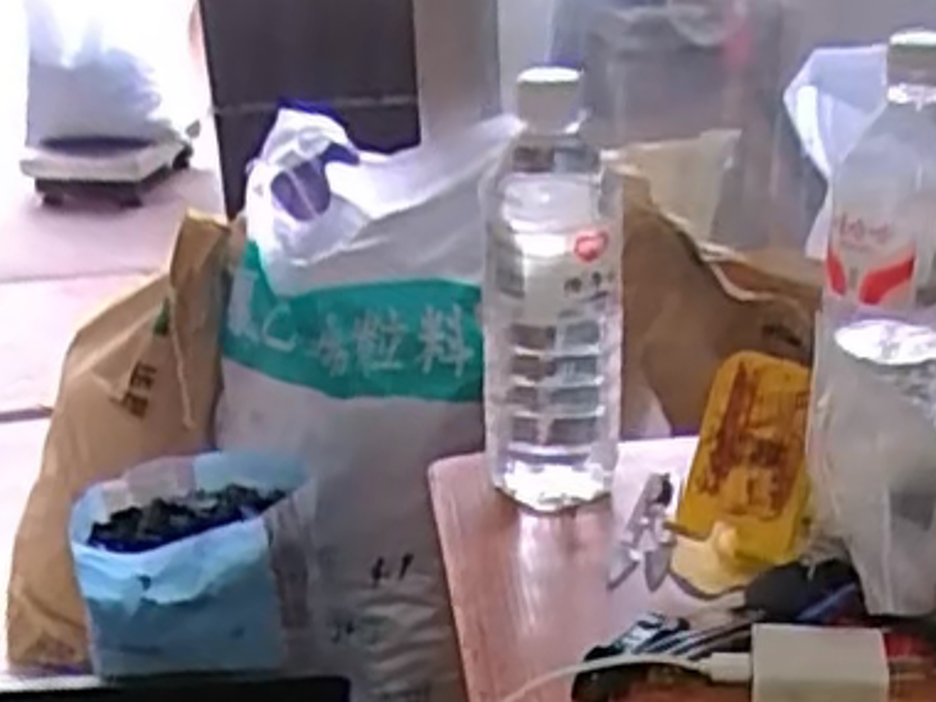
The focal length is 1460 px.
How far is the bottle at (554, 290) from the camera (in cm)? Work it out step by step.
Opposite edges: (554, 65), (551, 515)
Actual size ≈ 22.2 cm
Size in the image = √((554 − 551)² + (515 − 65)²) = 450 px
Depth = focal length × actual size ÷ size in the image = 1460 × 22.2 ÷ 450 = 72.0 cm
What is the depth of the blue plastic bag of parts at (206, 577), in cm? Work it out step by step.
Opposite edges: (73, 564), (311, 564)
Actual size ≈ 19.7 cm
Size in the image = 311 − 73 = 238 px
Depth = focal length × actual size ÷ size in the image = 1460 × 19.7 ÷ 238 = 120.8 cm
